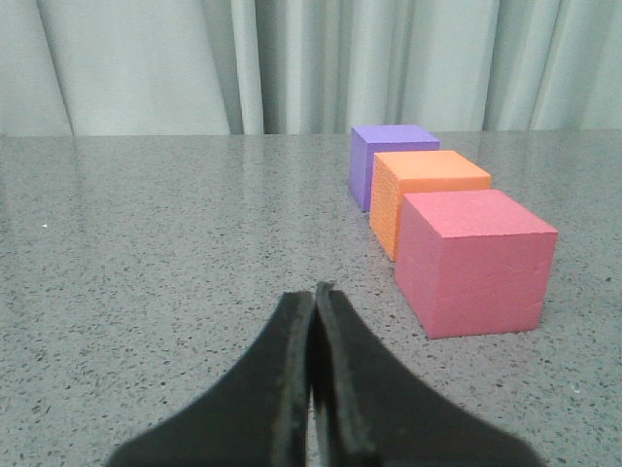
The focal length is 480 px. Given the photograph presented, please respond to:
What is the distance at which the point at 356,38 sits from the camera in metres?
0.613

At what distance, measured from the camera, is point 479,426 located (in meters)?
0.064

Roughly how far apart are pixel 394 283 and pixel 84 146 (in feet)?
1.424

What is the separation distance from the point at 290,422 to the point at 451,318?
0.192 m

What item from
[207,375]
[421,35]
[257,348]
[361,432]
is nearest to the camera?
[361,432]

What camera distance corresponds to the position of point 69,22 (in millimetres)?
560

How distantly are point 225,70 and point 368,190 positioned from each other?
309mm

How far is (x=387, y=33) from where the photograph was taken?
0.611m

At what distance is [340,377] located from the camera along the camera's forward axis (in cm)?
7.9

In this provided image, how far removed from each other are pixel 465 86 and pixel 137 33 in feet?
1.383

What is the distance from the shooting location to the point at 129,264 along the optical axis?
1.026ft

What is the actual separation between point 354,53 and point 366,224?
0.327m

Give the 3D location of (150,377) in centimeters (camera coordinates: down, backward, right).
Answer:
(7.5, -21.9, -7.4)

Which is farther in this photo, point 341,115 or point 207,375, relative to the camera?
point 341,115

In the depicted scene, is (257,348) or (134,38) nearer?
(257,348)

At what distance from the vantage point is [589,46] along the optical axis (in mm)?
650

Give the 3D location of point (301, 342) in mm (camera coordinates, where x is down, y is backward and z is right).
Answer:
(25, -93, -2)

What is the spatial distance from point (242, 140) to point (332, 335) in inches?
20.87

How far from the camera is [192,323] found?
256 millimetres

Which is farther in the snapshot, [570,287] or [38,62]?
[38,62]

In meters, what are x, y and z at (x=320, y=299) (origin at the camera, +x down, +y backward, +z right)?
(0.021, -0.113, 0.002)

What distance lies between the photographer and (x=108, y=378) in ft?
0.713

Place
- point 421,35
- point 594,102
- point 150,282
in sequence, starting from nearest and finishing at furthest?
1. point 150,282
2. point 421,35
3. point 594,102
